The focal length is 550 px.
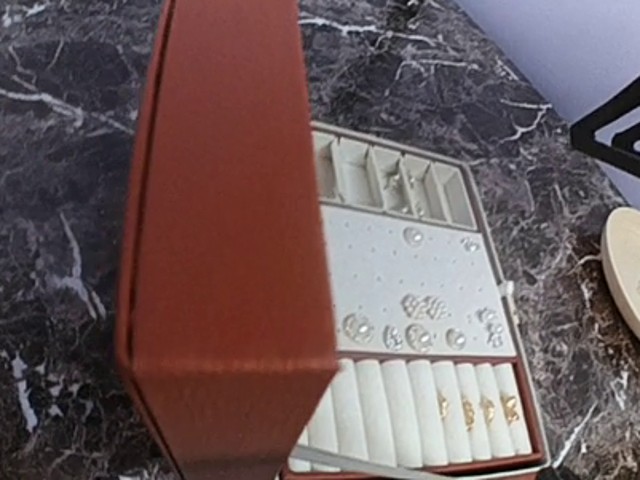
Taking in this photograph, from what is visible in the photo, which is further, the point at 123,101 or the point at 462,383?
the point at 123,101

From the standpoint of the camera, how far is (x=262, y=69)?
95 mm

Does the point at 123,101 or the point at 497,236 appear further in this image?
the point at 497,236

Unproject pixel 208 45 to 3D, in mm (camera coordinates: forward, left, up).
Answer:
(96, 21, 36)

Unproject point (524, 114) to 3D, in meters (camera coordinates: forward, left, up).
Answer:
(0.623, -0.249, 0.152)

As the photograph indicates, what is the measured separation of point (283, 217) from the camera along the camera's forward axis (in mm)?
78

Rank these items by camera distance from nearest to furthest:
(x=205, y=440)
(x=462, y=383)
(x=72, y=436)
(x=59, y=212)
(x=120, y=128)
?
1. (x=205, y=440)
2. (x=72, y=436)
3. (x=462, y=383)
4. (x=59, y=212)
5. (x=120, y=128)

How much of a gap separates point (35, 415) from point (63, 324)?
0.05m

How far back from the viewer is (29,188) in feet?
0.98

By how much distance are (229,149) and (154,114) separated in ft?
0.05

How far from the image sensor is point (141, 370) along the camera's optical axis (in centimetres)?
6.3

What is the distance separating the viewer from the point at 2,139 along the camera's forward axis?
1.008 feet

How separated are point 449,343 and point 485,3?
0.68 meters

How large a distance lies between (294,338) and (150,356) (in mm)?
18

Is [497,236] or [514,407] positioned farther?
[497,236]

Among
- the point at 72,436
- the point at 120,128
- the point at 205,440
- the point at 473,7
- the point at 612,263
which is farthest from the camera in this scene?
the point at 473,7

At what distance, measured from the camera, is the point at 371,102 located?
19.36 inches

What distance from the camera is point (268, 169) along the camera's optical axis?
82 millimetres

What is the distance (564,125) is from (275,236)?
68.7 centimetres

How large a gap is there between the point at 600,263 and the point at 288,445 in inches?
20.25

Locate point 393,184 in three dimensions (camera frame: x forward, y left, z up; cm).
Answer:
(34.8, -4.7, 3.6)

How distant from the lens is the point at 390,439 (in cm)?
24.5

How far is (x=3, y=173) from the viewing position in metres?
0.30
